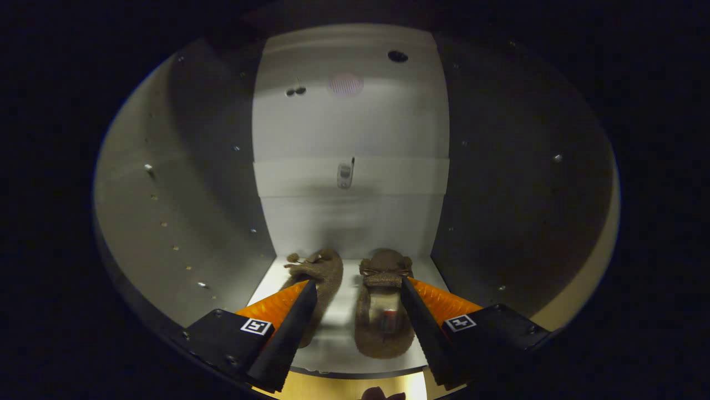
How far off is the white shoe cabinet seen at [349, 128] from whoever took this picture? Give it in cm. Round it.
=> 27 centimetres
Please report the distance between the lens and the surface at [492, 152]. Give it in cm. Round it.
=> 17 centimetres
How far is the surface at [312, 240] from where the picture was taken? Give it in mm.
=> 363 millimetres
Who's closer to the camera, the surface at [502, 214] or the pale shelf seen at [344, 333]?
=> the surface at [502, 214]
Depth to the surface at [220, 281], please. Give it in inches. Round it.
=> 7 inches
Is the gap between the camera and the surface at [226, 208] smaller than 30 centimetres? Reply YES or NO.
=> YES
